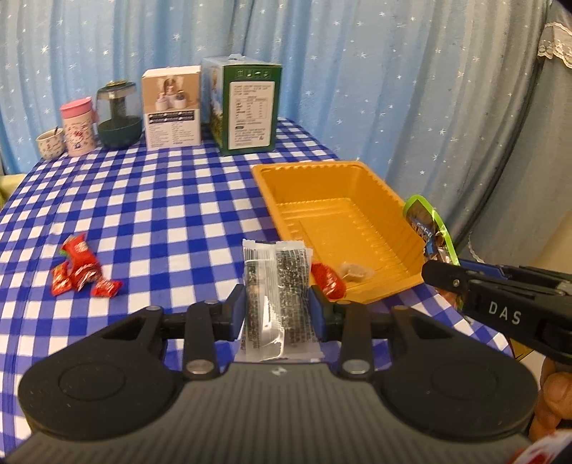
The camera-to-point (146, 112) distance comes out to five hundred ten millimetres.
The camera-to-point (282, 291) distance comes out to one hundred forty-six millimetres.
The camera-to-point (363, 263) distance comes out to three hundred sixty-six millimetres.
